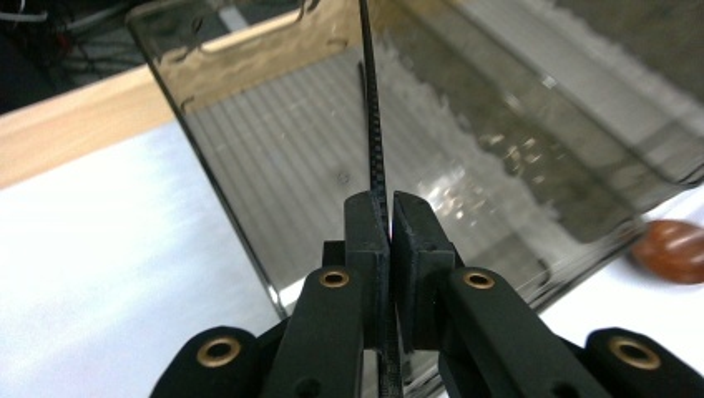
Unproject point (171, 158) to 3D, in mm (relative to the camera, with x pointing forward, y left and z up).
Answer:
(259, 130, 29)

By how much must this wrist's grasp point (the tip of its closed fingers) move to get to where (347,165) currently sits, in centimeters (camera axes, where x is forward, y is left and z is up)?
(14.5, 1.3, 3.2)

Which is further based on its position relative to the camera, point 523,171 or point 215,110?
point 215,110

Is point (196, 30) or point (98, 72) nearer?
point (196, 30)

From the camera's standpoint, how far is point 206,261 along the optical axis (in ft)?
0.736

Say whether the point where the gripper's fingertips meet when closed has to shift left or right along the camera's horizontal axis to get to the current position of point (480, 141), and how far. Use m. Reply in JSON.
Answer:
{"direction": "right", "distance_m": 0.072}

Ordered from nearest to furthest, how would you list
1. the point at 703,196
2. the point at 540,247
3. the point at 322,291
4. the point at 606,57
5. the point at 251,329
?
the point at 322,291
the point at 251,329
the point at 540,247
the point at 703,196
the point at 606,57

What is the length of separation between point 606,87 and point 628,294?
0.178m

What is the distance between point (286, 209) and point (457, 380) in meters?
0.187

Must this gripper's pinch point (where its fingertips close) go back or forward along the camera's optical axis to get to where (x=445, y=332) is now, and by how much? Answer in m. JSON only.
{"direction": "back", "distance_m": 0.038}

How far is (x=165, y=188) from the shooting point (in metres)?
0.248

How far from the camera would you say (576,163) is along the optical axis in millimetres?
204

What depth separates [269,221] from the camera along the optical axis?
9.35 inches

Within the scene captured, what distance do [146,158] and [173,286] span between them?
10.1cm

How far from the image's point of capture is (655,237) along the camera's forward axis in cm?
21.8

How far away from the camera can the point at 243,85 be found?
29.4 cm

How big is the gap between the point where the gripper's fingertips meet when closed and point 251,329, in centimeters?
13.3

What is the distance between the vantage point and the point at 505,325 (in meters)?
0.059

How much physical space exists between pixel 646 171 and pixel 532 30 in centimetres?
21.4

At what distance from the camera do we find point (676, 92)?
297 millimetres

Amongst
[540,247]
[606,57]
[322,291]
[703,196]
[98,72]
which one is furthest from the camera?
[98,72]

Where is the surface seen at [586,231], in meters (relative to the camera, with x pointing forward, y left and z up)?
(0.225, -0.147, -0.020)

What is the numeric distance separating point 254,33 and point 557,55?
0.851 feet

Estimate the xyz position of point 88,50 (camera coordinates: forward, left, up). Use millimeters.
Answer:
(1285, 947, 535)

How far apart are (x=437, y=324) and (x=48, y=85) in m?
1.361

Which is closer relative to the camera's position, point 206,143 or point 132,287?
point 132,287

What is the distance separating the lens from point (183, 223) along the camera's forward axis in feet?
0.775
